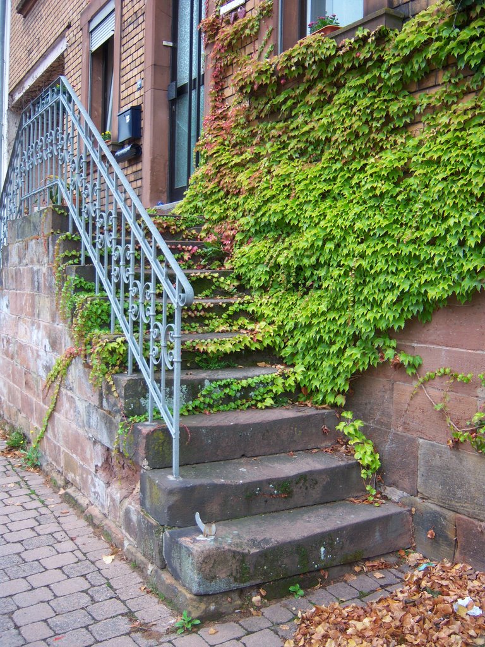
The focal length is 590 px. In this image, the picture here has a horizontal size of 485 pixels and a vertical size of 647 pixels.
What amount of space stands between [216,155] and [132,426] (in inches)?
118

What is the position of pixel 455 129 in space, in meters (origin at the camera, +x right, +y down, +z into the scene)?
(1.16, -1.06, 3.21)

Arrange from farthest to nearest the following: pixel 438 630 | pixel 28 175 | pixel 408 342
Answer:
pixel 28 175 > pixel 408 342 > pixel 438 630

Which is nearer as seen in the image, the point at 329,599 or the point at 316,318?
the point at 329,599

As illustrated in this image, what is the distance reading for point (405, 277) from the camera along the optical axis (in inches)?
133

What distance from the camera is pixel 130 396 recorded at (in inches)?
134

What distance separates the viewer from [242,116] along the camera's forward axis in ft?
16.8

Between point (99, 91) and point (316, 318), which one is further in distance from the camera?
point (99, 91)

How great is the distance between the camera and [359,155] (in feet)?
12.6

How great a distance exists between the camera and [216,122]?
5.58 metres

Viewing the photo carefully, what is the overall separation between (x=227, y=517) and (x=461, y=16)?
2.99 m

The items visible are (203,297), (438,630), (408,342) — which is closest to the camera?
(438,630)

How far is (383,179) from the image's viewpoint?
3.59 m

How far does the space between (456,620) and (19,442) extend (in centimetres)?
441

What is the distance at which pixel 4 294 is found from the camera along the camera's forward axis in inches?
249

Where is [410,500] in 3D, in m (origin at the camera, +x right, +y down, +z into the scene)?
(1.00, 1.05, 3.49)

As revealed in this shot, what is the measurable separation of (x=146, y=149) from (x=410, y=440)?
16.6ft

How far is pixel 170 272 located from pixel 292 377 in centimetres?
135

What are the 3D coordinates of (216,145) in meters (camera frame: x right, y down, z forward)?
(-0.24, -1.65, 5.45)

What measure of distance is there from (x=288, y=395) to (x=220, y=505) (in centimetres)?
114

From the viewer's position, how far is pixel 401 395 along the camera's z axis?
11.7ft

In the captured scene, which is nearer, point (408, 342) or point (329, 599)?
point (329, 599)

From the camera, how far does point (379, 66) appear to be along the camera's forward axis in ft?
12.3
